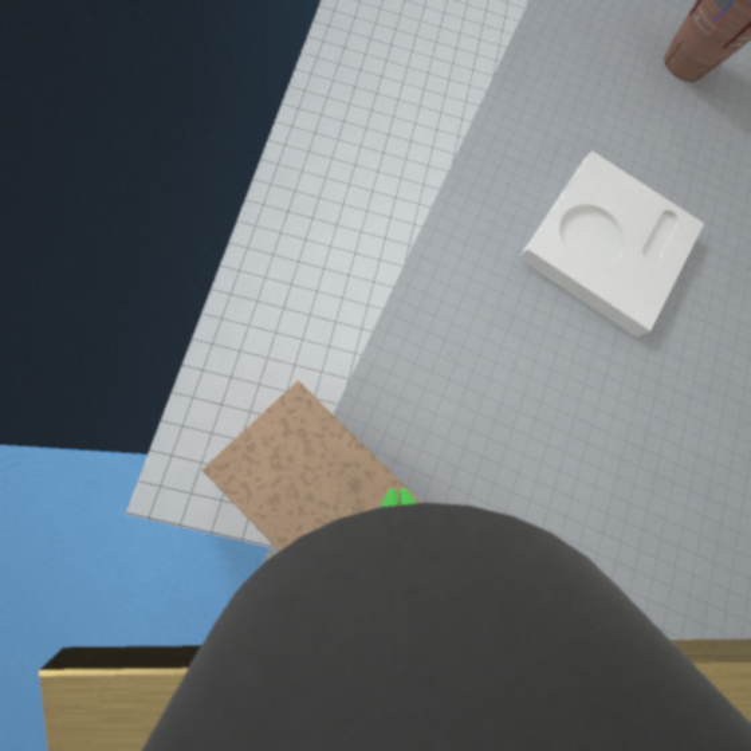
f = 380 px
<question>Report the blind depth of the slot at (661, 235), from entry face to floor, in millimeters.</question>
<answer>4 mm</answer>
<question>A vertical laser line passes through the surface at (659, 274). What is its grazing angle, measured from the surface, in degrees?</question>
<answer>90°</answer>
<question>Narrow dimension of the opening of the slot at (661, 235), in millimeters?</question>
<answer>14 mm</answer>
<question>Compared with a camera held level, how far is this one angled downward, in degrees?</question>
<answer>75°</answer>
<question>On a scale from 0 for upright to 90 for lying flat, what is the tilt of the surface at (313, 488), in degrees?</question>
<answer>90°</answer>
